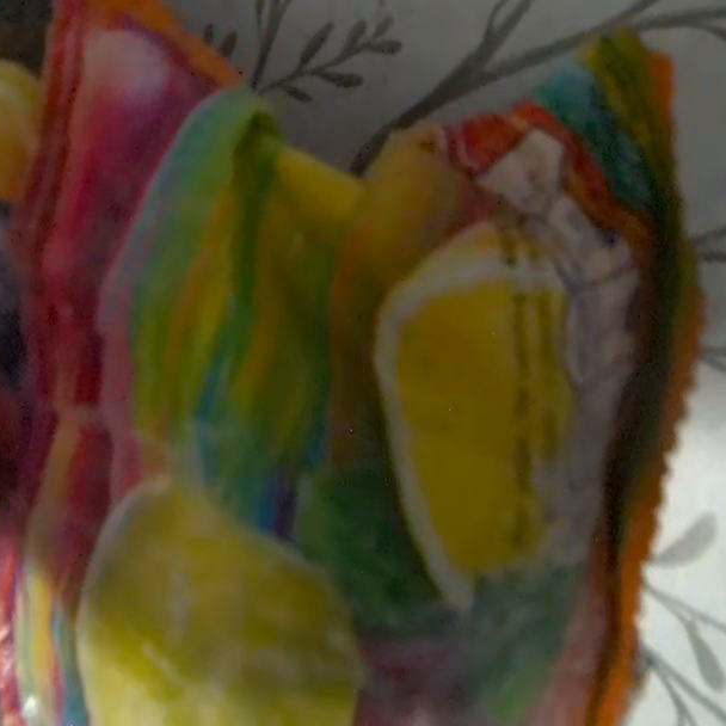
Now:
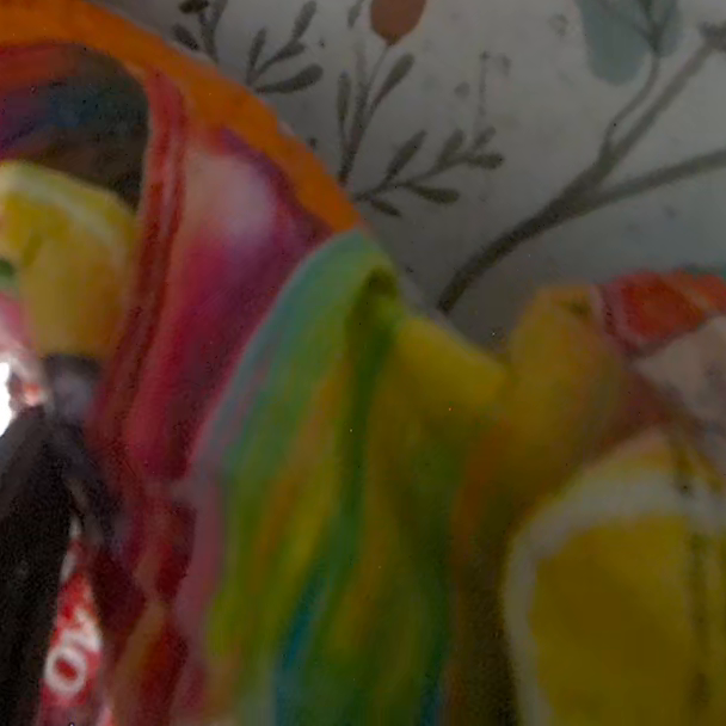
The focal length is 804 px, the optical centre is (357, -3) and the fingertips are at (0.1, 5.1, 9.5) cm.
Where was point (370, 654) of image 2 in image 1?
[266, 406]
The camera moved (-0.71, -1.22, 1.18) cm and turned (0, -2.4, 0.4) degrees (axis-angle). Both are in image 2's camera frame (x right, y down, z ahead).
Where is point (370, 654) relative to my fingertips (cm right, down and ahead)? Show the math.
In image 1: (266, 406)
Lens distortion: small
Corrected for the turn = (266, 406) rotated by (0, 2.4, -0.4) degrees = (303, 405)
Shift in y = 405 - 654 = -249 px
Pixels from centre = 405 - (-3) = 408 px
Depth = (focal length * move down - pixels from centre * move ahead) / shift = (804 * (-1.22) - 408 * 1.18) / (-249) = (-980.88 - 481.44) / (-249) = -1462.32 / (-249) = 5.9 cm
Right of the camera ~ 0.1 cm
Down from the camera ~ 4.5 cm
Offset = (right, down, depth) - fingertips = (0.1, 4.5, 5.9) - (0.1, 5.1, 9.5) = (0.0, -0.6, -3.6) cm
Is that point where the fingertips would close? no
